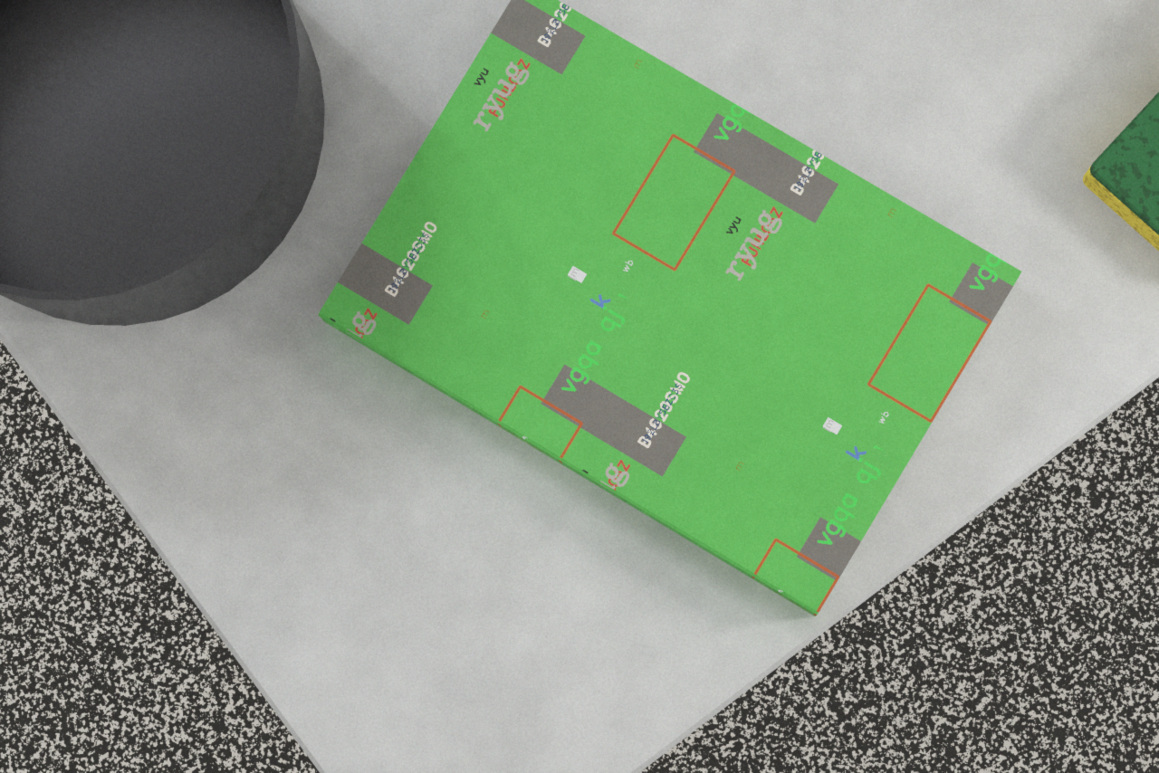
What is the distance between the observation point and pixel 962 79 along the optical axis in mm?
1188

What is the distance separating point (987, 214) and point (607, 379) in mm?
164

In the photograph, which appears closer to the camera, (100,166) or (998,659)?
(100,166)

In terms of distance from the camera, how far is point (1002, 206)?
1183 mm

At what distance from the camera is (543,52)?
1172mm

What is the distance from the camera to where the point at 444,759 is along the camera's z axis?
116.9cm

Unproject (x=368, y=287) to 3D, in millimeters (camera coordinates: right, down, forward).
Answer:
(-81, -38, 1165)

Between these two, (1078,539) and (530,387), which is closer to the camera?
(530,387)

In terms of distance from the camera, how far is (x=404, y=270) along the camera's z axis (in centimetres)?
116.5

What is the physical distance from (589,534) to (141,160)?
22.9 centimetres

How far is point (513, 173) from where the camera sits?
116.7 centimetres

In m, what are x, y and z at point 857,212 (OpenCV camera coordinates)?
(0.106, -0.067, 1.160)

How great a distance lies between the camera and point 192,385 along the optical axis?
1.188 metres

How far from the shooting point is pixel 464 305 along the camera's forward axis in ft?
3.814

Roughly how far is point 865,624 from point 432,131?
2.655 ft

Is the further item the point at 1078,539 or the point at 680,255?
the point at 1078,539

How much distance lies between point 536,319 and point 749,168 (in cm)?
10.0

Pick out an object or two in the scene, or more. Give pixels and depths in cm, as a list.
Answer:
- book (670, 297): 116.0 cm
